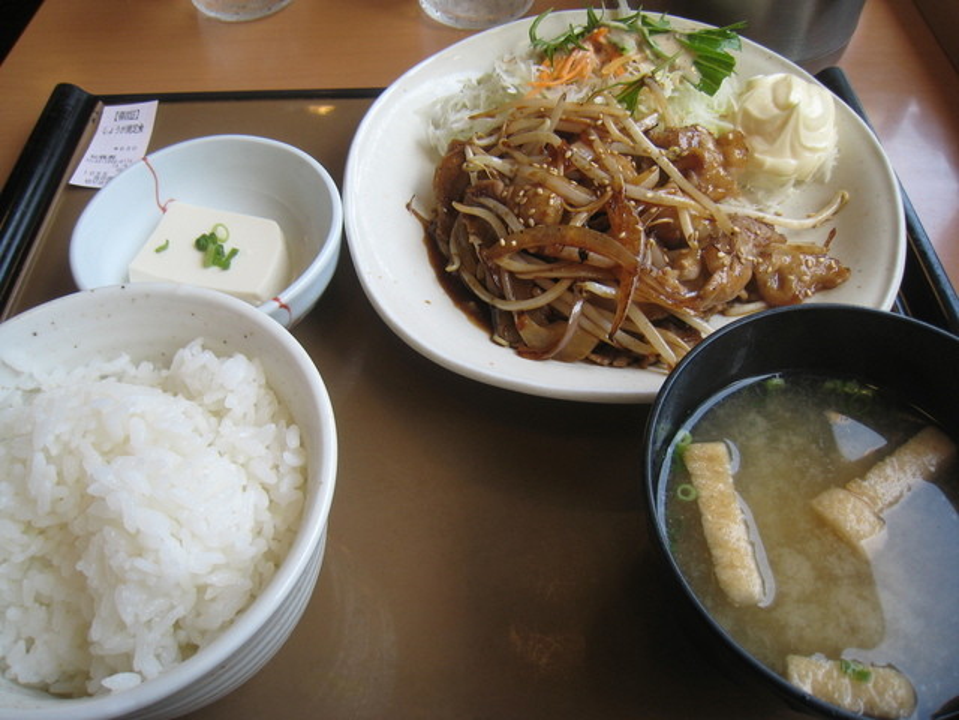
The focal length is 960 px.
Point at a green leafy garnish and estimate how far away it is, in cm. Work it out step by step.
Location: (646, 33)
Opposite edges: (529, 33), (734, 57)
Size in the image = √((734 - 529)² + (57 - 33)²) = 206 px
Actual size ≈ 9.9 cm
Depth = focal length · actual size / size in the image = 960 · 9.9 / 206 = 46.1 cm
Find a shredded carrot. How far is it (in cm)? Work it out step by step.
Location: (582, 62)
Opposite edges: (532, 83), (618, 48)
Size in the image = √((618 - 532)² + (83 - 48)²) = 93 px
Actual size ≈ 4.4 cm
Depth = focal length · actual size / size in the image = 960 · 4.4 / 93 = 45.4 cm
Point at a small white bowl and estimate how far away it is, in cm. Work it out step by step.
Location: (221, 189)
Opposite edges: (80, 216), (340, 210)
Size in the image = √((340 - 80)² + (216 - 210)²) = 260 px
Actual size ≈ 11.5 cm
Depth = focal length · actual size / size in the image = 960 · 11.5 / 260 = 42.5 cm
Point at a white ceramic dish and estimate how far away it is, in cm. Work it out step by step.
Location: (451, 330)
Opposite edges: (348, 222), (901, 227)
Size in the image = √((901 - 348)² + (227 - 222)²) = 553 px
Actual size ≈ 23.3 cm
Depth = focal length · actual size / size in the image = 960 · 23.3 / 553 = 40.4 cm
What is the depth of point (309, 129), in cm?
48.4
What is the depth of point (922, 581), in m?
0.30
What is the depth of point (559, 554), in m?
0.34
